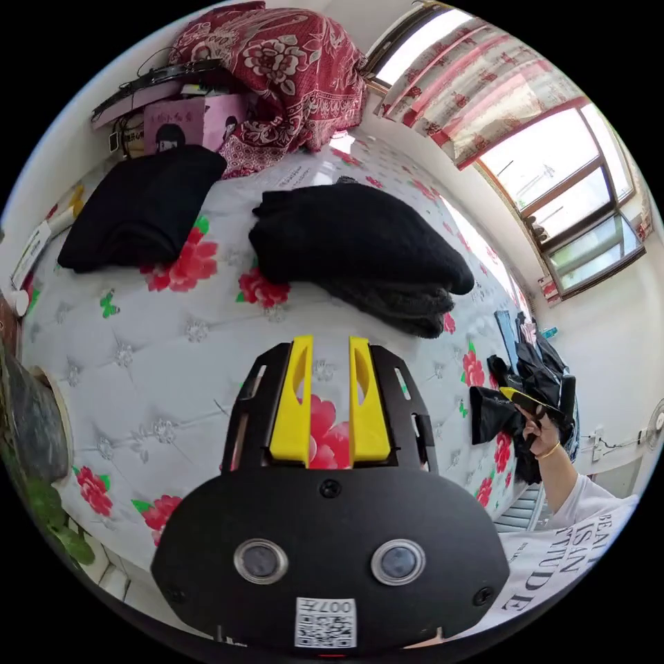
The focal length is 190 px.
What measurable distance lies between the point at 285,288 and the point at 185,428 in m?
0.29

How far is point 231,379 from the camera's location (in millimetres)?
261

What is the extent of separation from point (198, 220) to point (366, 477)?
19.14 inches

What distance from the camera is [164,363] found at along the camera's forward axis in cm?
22.1

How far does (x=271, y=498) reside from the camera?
42mm

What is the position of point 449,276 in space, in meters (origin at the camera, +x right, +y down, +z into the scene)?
(0.241, -0.126, 0.351)

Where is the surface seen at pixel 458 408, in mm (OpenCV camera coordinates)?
(351, 202, 462)

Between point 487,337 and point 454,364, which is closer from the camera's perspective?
point 454,364

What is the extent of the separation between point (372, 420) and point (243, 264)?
35.3 cm

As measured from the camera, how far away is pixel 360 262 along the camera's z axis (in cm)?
31.2

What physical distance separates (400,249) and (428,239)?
11.4cm

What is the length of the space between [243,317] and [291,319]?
81mm

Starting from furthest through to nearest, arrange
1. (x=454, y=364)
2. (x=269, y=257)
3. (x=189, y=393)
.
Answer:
(x=454, y=364) > (x=269, y=257) > (x=189, y=393)

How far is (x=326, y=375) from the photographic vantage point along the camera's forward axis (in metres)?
0.33

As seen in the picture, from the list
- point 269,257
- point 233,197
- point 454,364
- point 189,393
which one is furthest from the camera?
point 454,364

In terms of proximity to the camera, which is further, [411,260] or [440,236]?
[440,236]

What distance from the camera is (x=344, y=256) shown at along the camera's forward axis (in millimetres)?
303

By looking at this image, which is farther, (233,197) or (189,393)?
(233,197)

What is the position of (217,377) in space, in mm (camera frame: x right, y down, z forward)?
(-171, 60, 252)

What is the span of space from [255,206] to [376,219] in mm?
285

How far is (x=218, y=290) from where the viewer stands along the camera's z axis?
11.43 inches

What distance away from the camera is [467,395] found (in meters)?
0.50

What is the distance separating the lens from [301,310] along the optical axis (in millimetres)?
346
